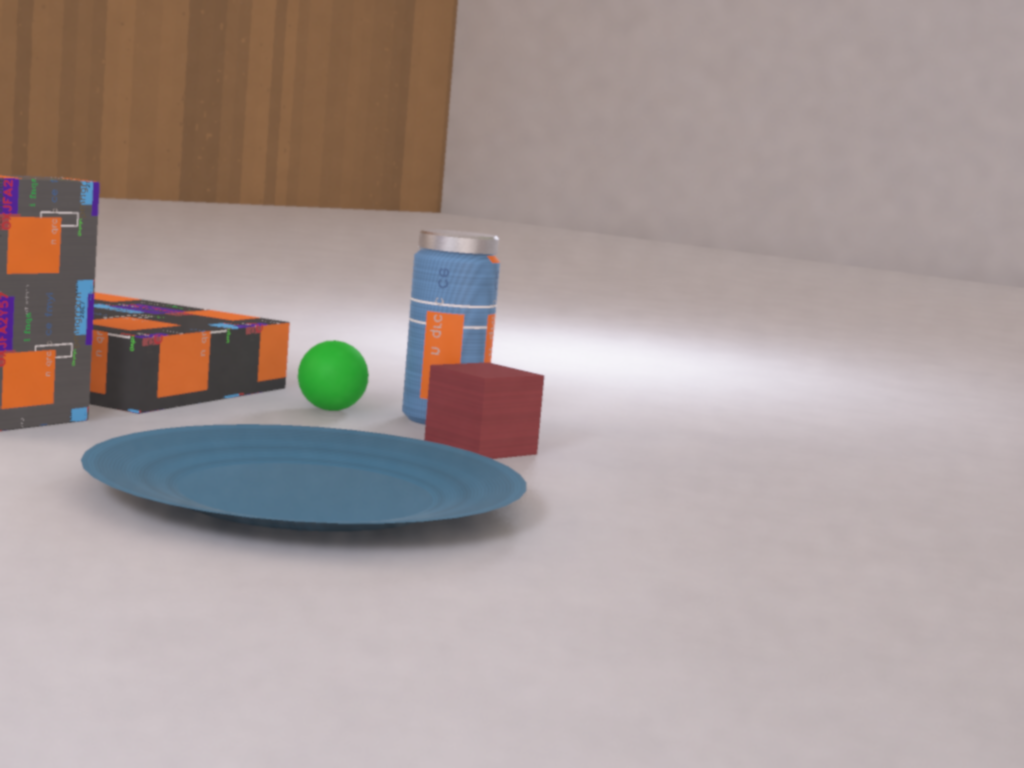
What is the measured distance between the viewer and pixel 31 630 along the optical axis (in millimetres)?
634

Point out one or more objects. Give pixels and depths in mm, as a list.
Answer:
- plate [303,475]: 952 mm
- jar [449,308]: 1162 mm

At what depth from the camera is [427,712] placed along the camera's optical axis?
1.910ft

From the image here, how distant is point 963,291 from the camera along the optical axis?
344.3 centimetres

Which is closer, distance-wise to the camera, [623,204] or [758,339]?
[758,339]

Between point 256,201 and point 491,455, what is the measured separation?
358.6 centimetres

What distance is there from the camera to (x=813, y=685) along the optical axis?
0.654m

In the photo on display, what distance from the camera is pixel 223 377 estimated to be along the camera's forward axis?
3.978 ft

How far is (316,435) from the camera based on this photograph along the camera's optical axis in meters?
1.025

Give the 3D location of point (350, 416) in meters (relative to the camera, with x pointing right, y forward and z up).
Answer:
(-0.128, 1.193, -0.026)

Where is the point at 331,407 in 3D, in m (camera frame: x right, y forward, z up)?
(-0.143, 1.194, -0.019)

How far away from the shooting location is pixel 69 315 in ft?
3.455

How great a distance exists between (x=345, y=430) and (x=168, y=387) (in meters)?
0.190

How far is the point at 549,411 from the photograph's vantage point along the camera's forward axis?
1.301 meters

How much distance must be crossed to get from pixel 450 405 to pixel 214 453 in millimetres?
188

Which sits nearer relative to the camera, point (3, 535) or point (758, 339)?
point (3, 535)

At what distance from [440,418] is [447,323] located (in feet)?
0.331

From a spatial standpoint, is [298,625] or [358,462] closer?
[298,625]
